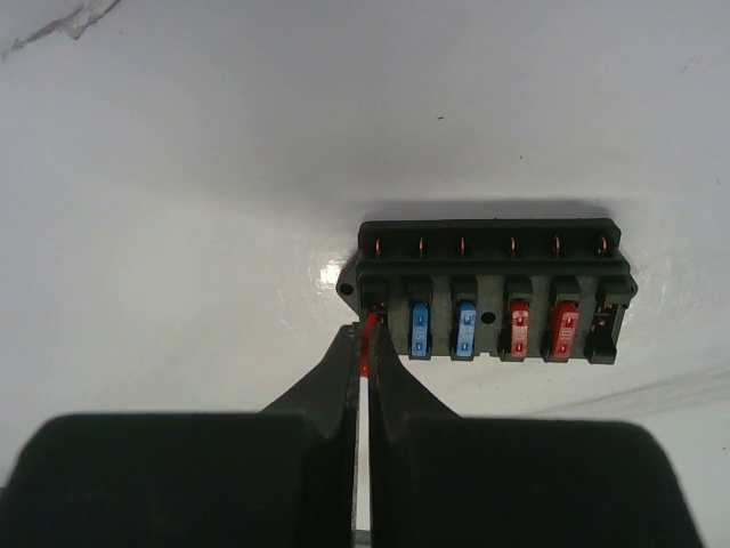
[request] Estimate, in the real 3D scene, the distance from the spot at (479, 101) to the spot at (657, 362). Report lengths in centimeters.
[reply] 13.9 centimeters
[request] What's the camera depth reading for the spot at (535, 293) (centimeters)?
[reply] 15.5 centimeters
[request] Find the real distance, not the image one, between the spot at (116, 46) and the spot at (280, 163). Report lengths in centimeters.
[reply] 7.0 centimeters
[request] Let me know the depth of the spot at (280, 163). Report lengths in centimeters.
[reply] 17.2 centimeters
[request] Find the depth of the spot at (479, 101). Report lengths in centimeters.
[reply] 15.3 centimeters
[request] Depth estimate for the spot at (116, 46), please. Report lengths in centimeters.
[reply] 15.9 centimeters
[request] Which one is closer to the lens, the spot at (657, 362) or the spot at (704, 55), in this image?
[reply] the spot at (704, 55)
